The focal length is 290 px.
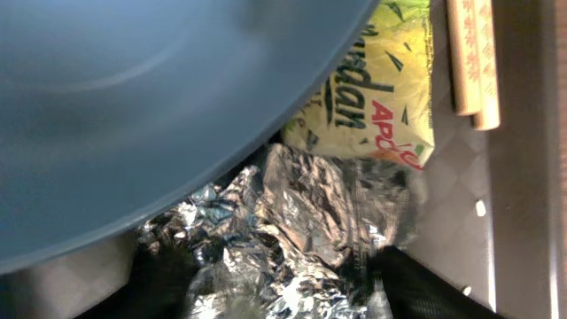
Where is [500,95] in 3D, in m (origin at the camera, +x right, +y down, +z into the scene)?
(0.086, -0.026, 0.113)

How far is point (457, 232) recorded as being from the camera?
11.1cm

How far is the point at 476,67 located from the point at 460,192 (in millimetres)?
47

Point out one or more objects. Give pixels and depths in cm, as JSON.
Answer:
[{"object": "green-yellow packet", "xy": [372, 97], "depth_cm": 8.4}, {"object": "silver foil ball", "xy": [292, 229], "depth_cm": 8.2}]

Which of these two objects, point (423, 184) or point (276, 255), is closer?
point (276, 255)

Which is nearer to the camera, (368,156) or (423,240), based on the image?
(368,156)

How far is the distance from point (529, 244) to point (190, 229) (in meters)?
0.130

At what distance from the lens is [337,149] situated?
0.282 ft

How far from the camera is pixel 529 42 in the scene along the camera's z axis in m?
0.115

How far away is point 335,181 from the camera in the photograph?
0.085m

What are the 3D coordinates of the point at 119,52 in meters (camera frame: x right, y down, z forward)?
(-0.054, -0.035, 0.093)

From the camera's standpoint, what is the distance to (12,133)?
0.282 feet

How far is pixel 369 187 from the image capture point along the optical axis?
0.087 metres

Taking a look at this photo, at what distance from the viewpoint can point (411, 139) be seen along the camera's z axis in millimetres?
85

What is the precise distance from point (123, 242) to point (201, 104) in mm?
53

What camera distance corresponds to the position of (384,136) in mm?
85
